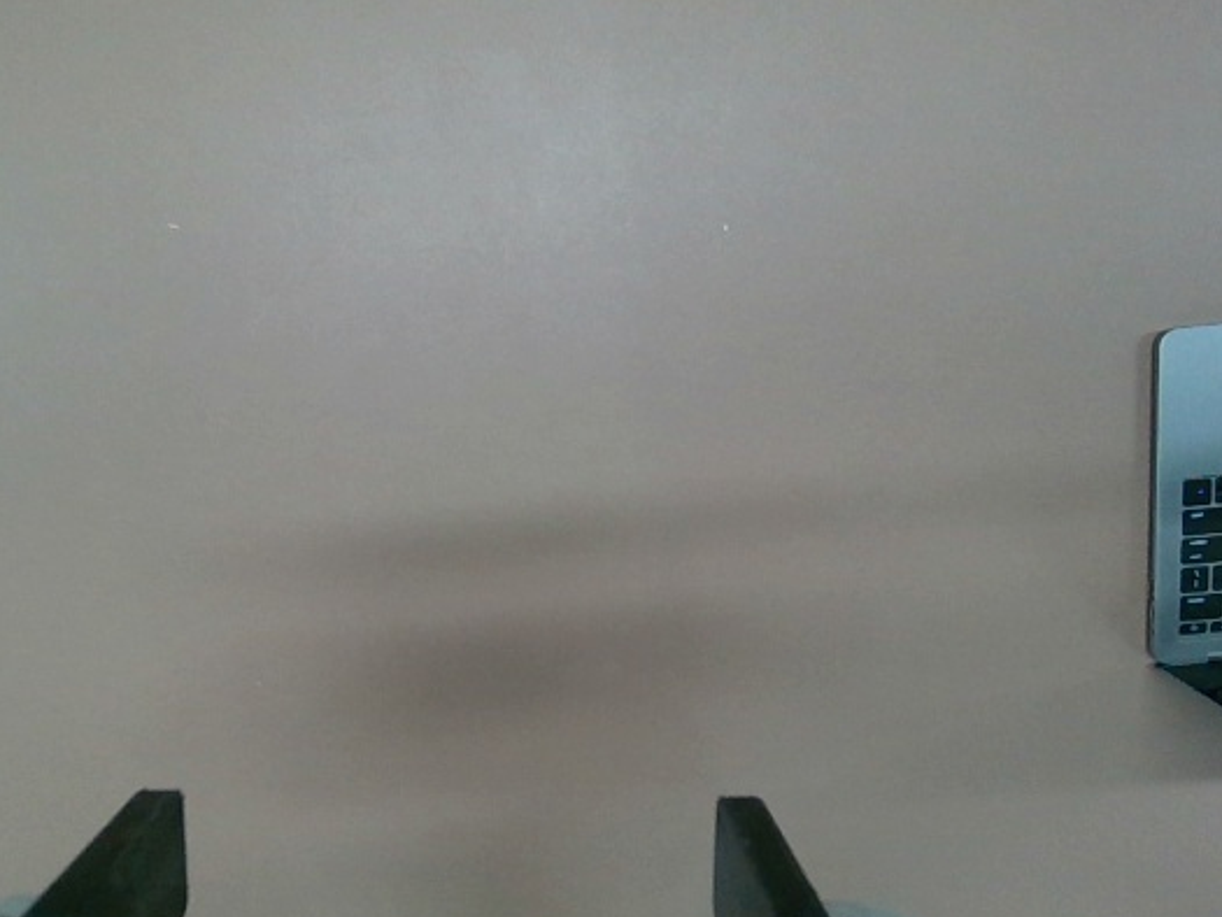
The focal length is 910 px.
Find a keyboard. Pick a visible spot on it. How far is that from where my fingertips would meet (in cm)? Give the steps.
Where the fingertips would meet: pixel (453, 814), depth ≈ 16.4 cm
Keyboard: pixel (1213, 520), depth ≈ 54.4 cm
Ahead = object depth - fingertip depth = 54.4 - 16.4 = 38.0 cm
Right of the fingertips ≈ 43.9 cm
Down from the fingertips ≈ -3.4 cm
Straight-line distance = √(ahead² + right² + down²) = √(38.0² + 43.9² + (-3.4)²) = 58.2 cm
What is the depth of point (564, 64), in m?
0.516
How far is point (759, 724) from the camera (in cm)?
57.9
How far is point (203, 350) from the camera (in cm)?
54.9
